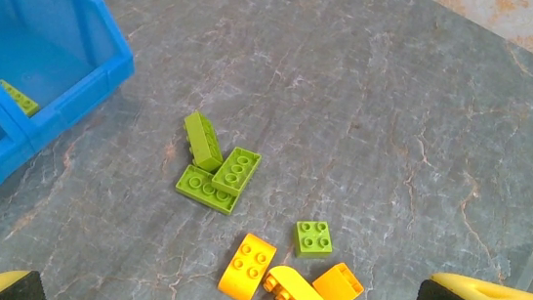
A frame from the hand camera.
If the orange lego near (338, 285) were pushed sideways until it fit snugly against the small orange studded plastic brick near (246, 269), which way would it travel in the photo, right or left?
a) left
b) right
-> a)
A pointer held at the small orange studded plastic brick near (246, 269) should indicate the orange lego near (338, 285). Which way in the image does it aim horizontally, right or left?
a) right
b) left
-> a)
